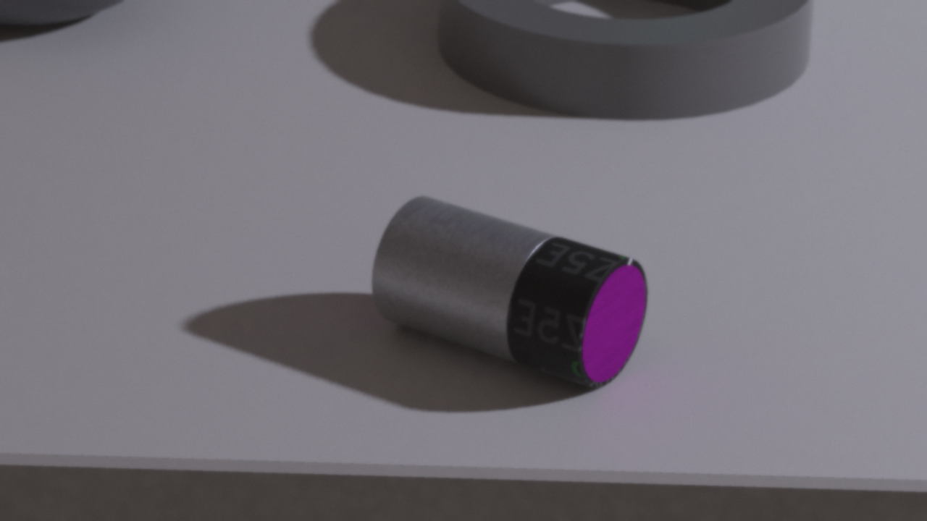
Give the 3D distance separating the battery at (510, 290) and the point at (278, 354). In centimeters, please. 6.3 cm
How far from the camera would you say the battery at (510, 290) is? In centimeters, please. 73.3 cm
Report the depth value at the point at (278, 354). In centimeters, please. 75.4 cm
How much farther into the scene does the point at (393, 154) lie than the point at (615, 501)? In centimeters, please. 15.4 cm
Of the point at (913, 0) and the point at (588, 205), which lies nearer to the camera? the point at (588, 205)
